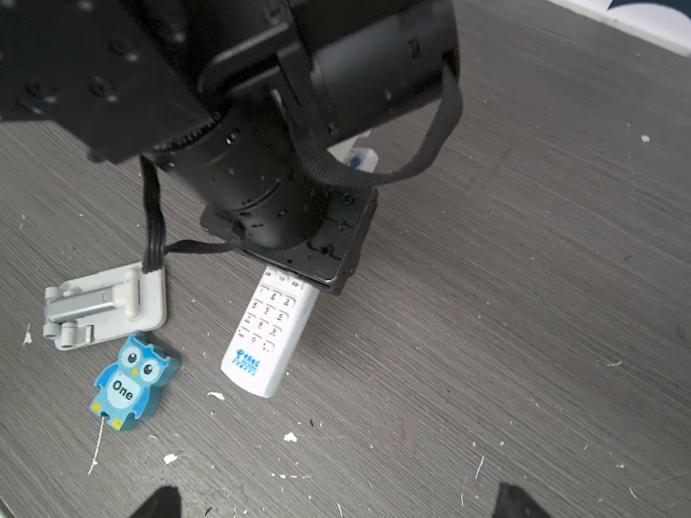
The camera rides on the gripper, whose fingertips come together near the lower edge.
1. Distance from the end of the fingers to the remote at (280, 306), please.
about 17.4 centimeters
